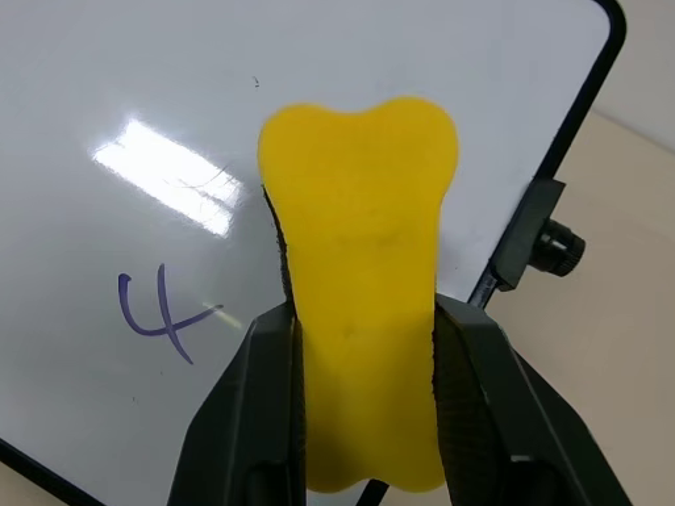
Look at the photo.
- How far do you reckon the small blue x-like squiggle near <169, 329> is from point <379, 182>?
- About 2.9 inches apart.
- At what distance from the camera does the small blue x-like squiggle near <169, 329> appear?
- I'd estimate 5.3 inches.
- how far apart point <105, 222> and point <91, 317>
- About 1.0 inches, straight-line.
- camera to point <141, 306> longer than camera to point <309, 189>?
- Yes
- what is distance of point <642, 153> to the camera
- Close to 6.5 inches.
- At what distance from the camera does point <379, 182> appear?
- Close to 3.6 inches.
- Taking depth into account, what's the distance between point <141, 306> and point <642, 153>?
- Straight line: 6.1 inches.
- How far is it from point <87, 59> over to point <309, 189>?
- Looks like 3.7 inches.
